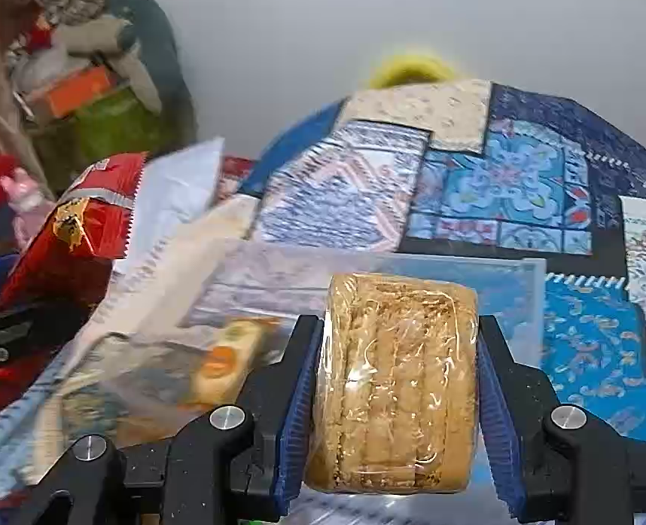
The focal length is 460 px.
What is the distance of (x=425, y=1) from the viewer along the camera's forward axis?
1149 mm

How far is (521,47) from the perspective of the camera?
1.11 meters

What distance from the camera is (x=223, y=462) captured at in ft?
0.23

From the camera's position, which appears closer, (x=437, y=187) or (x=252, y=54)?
(x=437, y=187)

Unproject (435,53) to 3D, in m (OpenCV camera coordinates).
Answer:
(0.318, -0.610, 1.234)

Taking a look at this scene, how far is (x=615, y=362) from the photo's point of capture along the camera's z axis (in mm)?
280

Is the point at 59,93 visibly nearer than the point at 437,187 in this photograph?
No

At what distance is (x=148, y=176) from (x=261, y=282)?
70.5 cm

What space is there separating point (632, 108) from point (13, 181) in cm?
166.8

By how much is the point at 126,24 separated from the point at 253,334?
5.052 ft

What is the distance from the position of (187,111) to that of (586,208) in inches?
63.70

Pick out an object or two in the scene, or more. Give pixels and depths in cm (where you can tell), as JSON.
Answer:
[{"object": "tan wrapped biscuit pack", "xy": [395, 387], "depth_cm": 10.1}, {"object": "clear plastic bin", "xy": [511, 289]}, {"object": "red bag", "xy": [67, 245], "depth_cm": 14.8}, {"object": "yellow-orange pack", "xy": [226, 358], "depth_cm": 33.4}, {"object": "patterned quilt", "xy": [595, 199], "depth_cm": 43.0}]

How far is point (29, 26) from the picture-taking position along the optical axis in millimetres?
1553

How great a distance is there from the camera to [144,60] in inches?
58.29

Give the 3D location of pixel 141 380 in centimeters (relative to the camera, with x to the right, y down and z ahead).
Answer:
(-15.6, 10.1, 36.7)

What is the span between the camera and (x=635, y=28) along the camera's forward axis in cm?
92.7

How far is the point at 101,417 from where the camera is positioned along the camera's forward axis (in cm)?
34.2

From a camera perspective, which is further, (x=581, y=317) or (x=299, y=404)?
(x=581, y=317)
